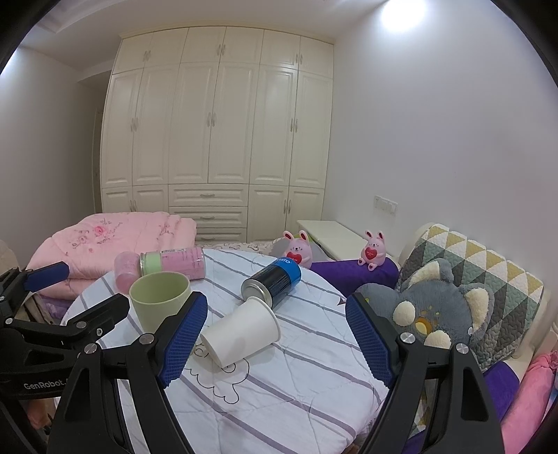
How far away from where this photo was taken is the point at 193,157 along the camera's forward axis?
5.915 ft

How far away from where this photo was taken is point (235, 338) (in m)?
0.234

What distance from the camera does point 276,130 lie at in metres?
1.886

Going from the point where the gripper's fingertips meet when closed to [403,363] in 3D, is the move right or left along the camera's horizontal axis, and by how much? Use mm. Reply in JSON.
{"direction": "right", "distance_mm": 47}

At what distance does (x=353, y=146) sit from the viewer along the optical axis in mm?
1632

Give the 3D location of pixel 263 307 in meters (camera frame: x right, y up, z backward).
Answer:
(-0.015, -0.085, -0.266)

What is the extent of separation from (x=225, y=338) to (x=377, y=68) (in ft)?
6.195

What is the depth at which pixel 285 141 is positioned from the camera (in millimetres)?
1943

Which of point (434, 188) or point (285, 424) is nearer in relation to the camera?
point (285, 424)

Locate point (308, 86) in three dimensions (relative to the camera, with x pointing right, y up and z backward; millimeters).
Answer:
(341, 1570, -1772)

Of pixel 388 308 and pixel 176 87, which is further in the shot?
pixel 176 87

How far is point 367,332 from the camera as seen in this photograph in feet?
0.283

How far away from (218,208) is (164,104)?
118.9 cm

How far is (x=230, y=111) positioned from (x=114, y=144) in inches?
47.84

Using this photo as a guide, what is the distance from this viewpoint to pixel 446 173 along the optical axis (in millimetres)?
798

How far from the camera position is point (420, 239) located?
825 mm

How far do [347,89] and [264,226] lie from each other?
1.605 metres

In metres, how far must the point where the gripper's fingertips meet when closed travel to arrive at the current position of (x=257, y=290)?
0.216

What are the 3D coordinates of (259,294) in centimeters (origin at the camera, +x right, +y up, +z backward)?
(-2.5, -8.6, -33.8)

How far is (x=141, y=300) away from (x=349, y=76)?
2.219m

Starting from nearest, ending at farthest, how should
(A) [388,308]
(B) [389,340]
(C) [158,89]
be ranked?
1. (B) [389,340]
2. (A) [388,308]
3. (C) [158,89]

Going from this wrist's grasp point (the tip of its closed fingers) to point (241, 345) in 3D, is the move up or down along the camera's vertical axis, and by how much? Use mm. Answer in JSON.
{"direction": "down", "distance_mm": 90}

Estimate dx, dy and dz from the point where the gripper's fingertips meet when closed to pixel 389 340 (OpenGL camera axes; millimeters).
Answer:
(45, -4, 57)

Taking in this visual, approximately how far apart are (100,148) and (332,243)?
2365 millimetres

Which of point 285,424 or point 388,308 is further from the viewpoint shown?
point 388,308

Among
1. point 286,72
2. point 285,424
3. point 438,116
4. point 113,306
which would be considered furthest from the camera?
point 286,72

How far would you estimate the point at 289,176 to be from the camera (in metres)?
2.075
